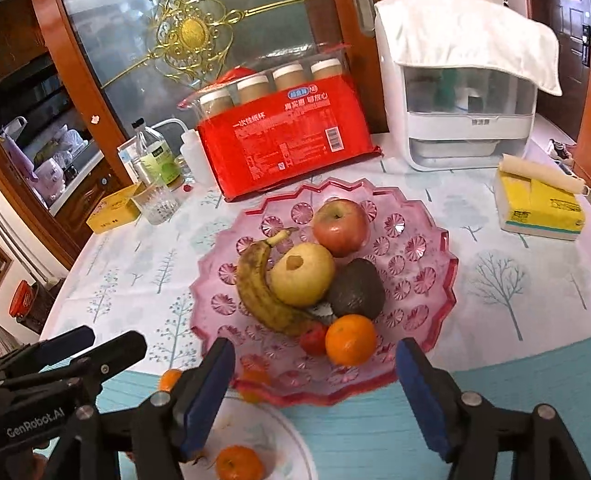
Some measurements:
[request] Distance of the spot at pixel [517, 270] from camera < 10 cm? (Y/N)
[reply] N.
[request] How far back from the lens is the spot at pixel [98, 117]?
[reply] Approx. 58.1 cm.
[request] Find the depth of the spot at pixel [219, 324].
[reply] Approx. 27.7 cm.
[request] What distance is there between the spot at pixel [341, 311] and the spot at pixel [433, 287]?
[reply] Approx. 9.0 cm.
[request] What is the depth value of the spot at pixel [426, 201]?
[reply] Approx. 38.9 cm.
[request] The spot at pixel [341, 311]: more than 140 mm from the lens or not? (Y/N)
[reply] Y.
